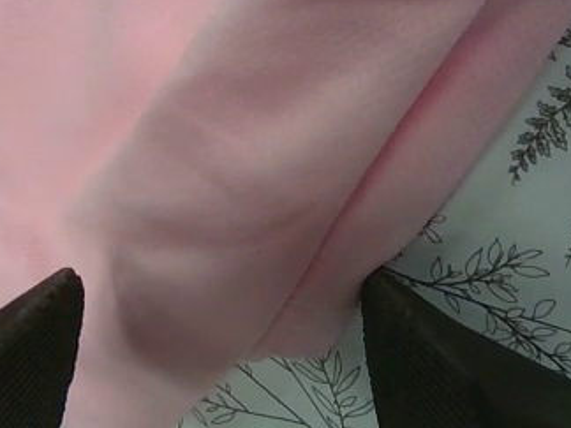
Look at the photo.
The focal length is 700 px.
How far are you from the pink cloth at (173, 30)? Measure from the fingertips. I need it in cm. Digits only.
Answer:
5.4
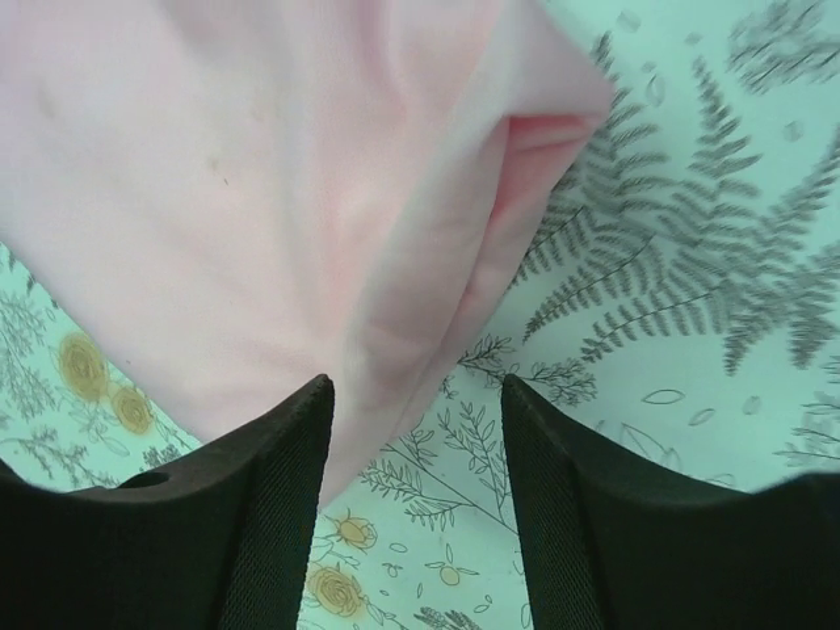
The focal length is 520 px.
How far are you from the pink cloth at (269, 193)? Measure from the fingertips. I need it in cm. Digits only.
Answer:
9.7
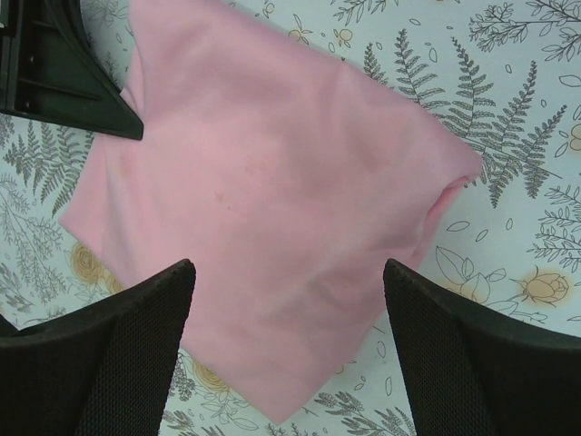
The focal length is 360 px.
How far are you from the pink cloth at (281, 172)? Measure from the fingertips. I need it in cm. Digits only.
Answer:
9.3
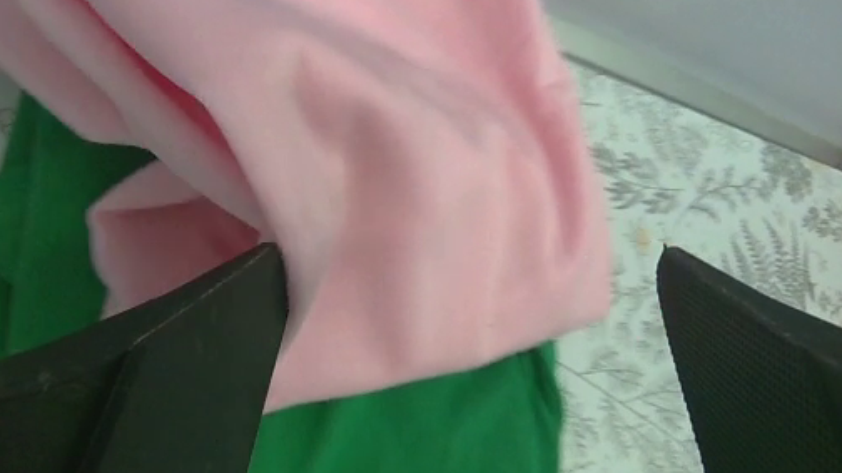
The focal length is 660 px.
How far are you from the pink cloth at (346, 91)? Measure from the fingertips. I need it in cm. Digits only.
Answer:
7.4
